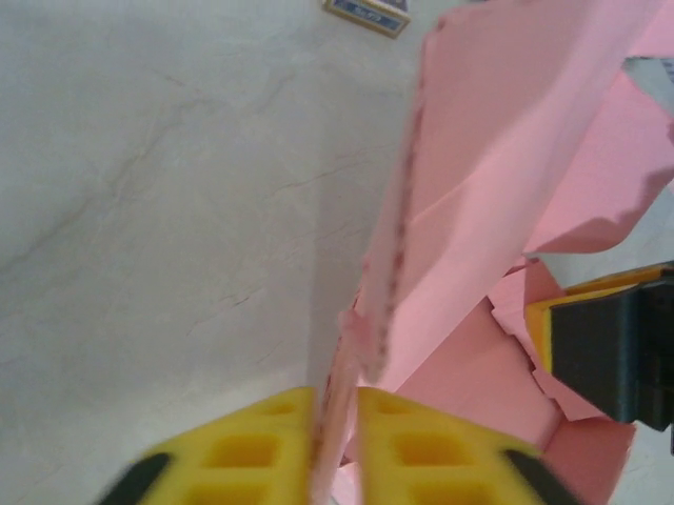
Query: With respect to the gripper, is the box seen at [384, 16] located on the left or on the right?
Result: right
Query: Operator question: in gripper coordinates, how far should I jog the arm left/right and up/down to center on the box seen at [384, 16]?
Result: right by 36 mm, up by 95 mm
